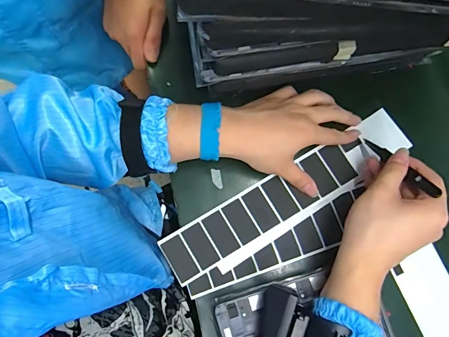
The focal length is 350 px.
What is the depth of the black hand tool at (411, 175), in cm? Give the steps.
Edges: (363, 139), (439, 197)
True span across the view ≈ 9.8 cm
Span in pixels = √((439 - 363)² + (197 - 139)²) = 96 px
Distance from the camera = focal length × true span / span in pixels = 350 × 9.8 / 96 = 35.7 cm
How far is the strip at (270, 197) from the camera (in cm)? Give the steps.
Edges: (180, 282), (412, 144)
True span across the view ≈ 31.5 cm
Span in pixels = √((412 - 180)² + (282 - 144)²) = 270 px
Distance from the camera = focal length × true span / span in pixels = 350 × 31.5 / 270 = 40.8 cm
